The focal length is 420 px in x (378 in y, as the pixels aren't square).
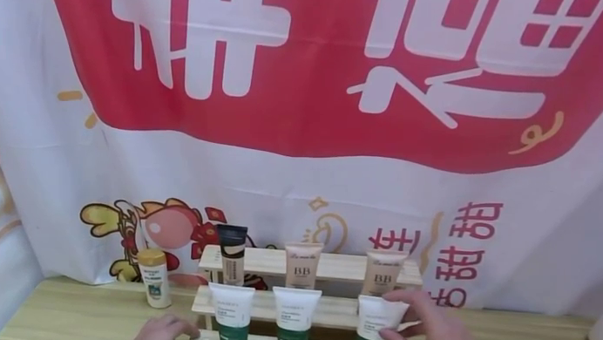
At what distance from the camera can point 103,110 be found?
536 mm

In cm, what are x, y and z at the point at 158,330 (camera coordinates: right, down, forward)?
(-16.8, 21.0, 45.6)

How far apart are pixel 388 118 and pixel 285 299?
271mm

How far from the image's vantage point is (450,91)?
522mm

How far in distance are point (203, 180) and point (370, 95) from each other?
0.256 meters

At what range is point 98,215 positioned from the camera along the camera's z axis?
2.099ft

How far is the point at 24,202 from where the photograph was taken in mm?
584

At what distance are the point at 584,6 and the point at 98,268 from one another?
0.730 m

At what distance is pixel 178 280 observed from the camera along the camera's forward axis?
2.144 feet

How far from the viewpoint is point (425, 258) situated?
661mm

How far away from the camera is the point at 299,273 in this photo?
0.512 metres

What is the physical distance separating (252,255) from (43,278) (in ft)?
1.301

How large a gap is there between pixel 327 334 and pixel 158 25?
1.510ft

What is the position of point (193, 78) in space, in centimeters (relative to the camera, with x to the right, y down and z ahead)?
(-12.9, -12.0, 50.0)

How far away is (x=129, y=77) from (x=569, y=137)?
0.536 metres

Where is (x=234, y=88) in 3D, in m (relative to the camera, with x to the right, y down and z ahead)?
(-0.080, -0.106, 0.505)

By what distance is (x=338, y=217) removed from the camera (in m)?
0.613

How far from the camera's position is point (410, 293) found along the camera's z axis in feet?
1.427

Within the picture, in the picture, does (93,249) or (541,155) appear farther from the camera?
(93,249)
